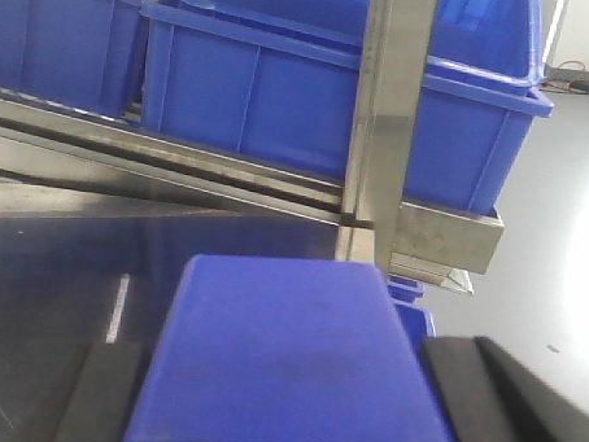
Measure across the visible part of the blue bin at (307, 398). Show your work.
Physical size ≈ 3.9 cm
Opposite edges: (139, 398), (435, 398)
Size in pixels = 435 - 139 = 296 px
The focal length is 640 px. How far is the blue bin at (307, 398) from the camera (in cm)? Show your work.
Depth = focal length * physical size / size in pixels = 640 * 3.9 / 296 = 8.4 cm
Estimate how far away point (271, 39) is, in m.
0.721
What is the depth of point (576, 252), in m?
2.525
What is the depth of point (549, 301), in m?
2.219
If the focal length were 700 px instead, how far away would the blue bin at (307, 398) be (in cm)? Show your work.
Depth = focal length * physical size / size in pixels = 700 * 3.9 / 296 = 9.2 cm
